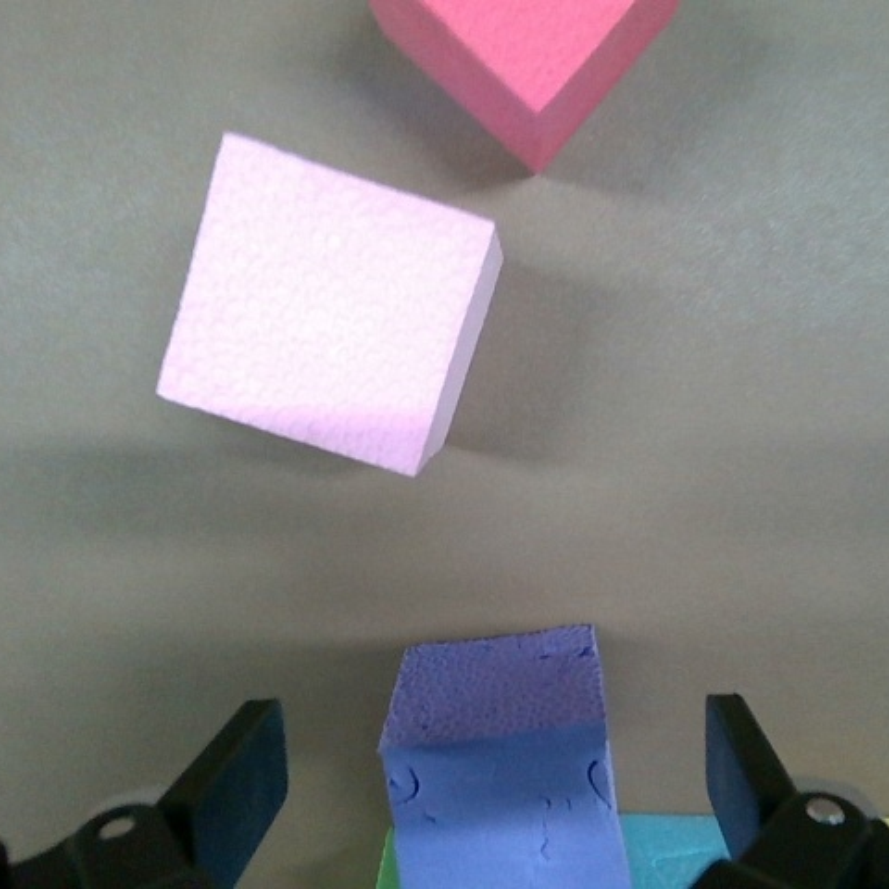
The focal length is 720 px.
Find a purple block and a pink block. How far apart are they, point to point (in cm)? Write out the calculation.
Purple block: pixel (493, 741), depth: about 16.8 cm
Pink block: pixel (338, 297), depth: about 15.1 cm
Offset in the image plane: about 10.6 cm
Depth offset = 16.8 - 15.1 = 1.7 cm
Straight-line distance = sqrt(offset in the image plane^2 + depth offset^2) = sqrt(10.6^2 + 1.7^2) = 10.7 cm
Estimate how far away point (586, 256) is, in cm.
21.4
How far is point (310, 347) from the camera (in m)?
0.153
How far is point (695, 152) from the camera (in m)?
0.211
